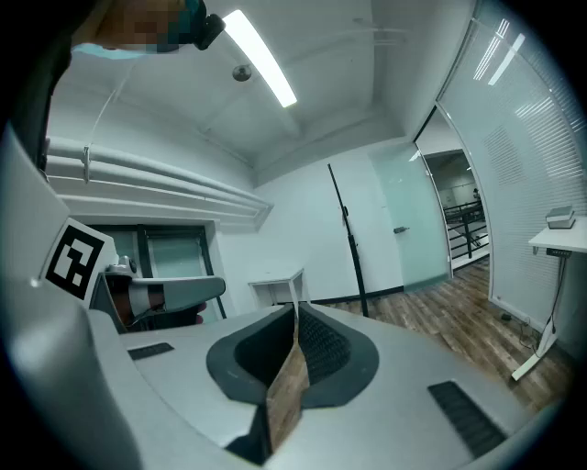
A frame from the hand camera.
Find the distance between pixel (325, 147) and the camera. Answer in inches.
93.0 in
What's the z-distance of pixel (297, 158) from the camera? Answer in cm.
257.3 cm
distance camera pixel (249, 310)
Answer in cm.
207.7 cm
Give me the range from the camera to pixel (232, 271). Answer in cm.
200.1 cm
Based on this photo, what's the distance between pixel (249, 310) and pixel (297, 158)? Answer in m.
2.952 m
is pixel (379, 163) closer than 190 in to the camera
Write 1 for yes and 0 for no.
1
